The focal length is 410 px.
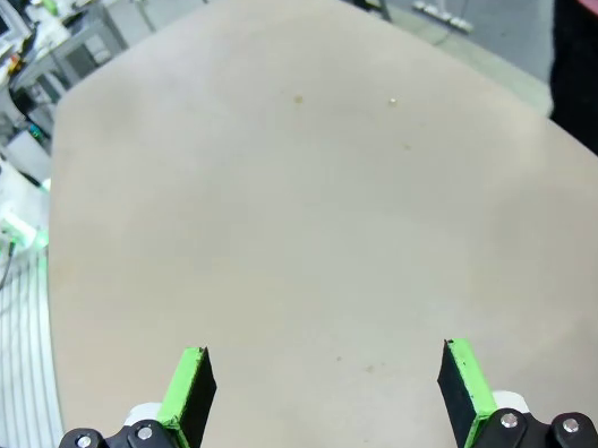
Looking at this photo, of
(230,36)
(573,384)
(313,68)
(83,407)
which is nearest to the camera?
(573,384)

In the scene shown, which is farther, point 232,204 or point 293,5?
point 293,5

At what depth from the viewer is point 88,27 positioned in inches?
69.21

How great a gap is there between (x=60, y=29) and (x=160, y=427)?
7.570 feet

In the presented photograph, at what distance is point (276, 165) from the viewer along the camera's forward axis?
1.492 ft

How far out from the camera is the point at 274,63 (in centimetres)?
59.8

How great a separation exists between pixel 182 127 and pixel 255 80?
0.125 meters

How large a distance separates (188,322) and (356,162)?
0.759 ft

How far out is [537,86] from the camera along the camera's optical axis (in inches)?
65.60

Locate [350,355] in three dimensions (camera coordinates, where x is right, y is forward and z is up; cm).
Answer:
(4.0, 30.3, -10.1)

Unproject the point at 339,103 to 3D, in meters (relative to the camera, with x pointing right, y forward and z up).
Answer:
(0.049, 0.490, 0.148)

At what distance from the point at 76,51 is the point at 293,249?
7.226 ft

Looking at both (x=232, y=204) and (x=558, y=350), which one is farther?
(x=232, y=204)

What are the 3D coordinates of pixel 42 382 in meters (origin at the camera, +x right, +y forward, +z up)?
(-0.430, 0.557, -0.259)

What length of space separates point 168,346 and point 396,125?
33.0 cm

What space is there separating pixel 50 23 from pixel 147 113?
5.575 ft

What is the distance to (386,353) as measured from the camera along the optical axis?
0.296 metres

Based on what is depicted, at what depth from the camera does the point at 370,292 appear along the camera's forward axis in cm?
33.1

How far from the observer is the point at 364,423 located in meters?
0.269

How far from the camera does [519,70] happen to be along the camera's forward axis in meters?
1.764

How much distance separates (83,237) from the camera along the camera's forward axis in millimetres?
495

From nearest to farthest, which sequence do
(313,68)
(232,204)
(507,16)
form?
(232,204) → (313,68) → (507,16)

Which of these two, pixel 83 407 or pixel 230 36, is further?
pixel 230 36
